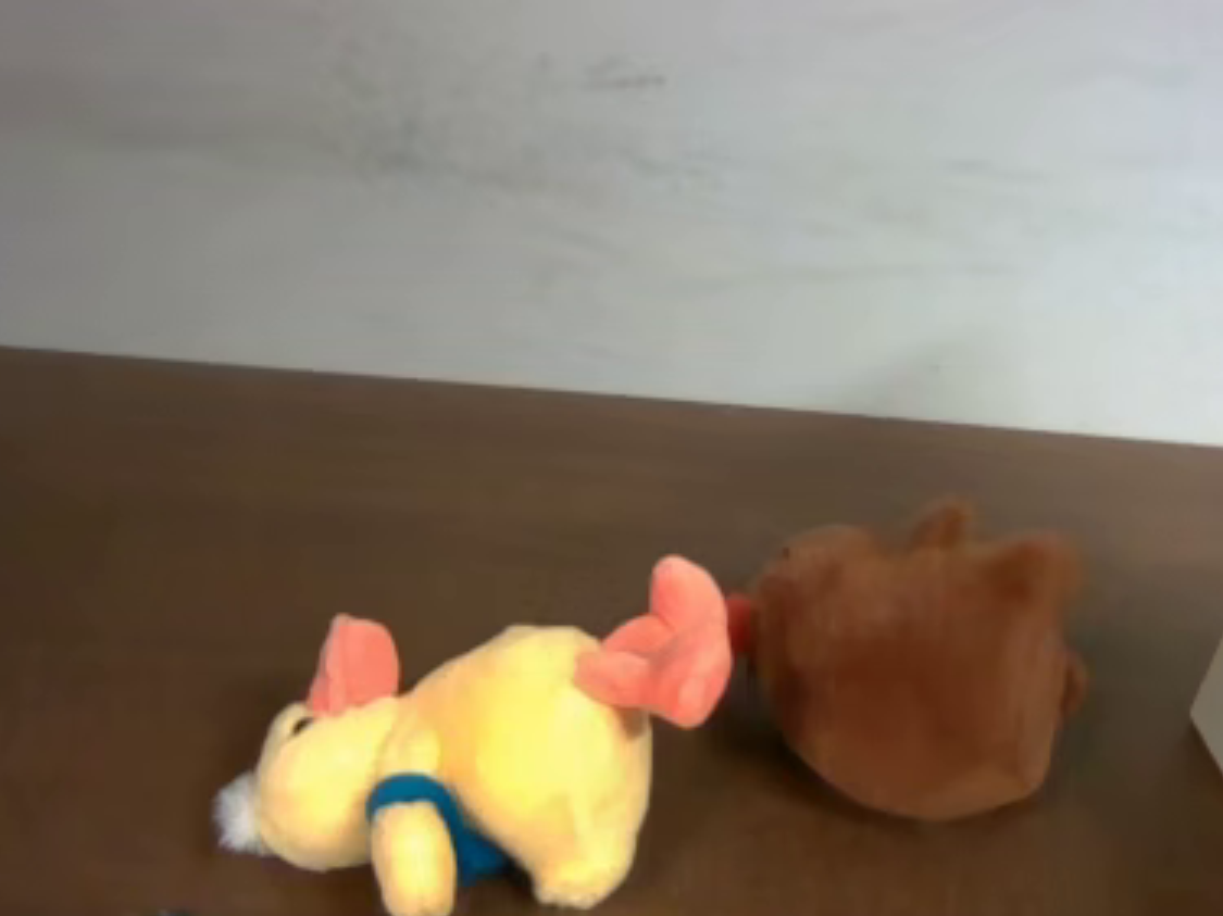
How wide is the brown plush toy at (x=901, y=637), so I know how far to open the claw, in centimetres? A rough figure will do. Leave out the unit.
10
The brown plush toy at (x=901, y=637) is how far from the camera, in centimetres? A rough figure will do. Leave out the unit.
33
